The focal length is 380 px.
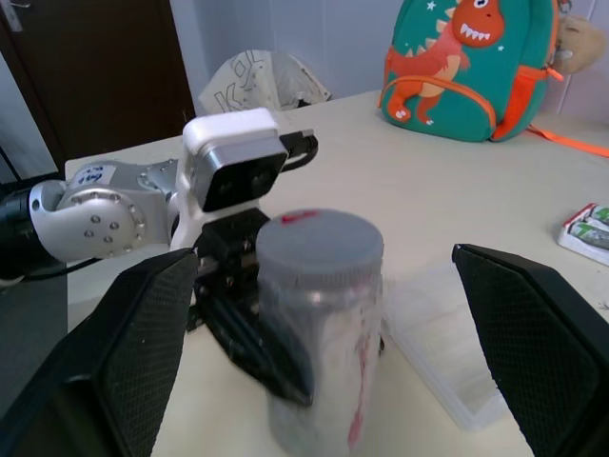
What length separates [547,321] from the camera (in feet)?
0.213

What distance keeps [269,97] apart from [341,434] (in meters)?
1.264

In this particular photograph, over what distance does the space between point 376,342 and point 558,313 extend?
0.345 ft

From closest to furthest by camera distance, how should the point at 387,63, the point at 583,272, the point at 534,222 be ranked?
1. the point at 583,272
2. the point at 534,222
3. the point at 387,63

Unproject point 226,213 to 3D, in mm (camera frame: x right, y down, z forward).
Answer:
(-40, -8, 210)

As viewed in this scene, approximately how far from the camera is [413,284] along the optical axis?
12.30 inches

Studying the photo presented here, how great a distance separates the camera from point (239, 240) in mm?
203

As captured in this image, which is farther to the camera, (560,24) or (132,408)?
(560,24)

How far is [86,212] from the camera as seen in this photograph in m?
0.219

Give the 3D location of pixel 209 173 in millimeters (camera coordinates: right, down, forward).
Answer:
(-40, -25, 170)

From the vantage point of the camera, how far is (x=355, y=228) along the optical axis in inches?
6.29

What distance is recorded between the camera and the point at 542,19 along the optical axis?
47.7 centimetres

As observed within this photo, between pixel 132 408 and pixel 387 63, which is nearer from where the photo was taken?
pixel 132 408

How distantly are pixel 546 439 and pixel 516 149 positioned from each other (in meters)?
0.553

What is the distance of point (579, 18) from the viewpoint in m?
0.492

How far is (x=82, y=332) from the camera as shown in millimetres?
61

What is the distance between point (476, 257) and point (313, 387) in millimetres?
90

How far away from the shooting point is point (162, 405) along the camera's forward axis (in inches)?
2.96

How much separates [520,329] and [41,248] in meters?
0.253

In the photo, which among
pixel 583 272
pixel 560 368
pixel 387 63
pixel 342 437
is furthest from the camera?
pixel 387 63

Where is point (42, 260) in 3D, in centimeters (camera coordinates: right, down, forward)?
(-16.1, 2.0, 23.3)

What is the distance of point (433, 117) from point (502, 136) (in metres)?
0.103

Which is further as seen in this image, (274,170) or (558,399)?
(274,170)
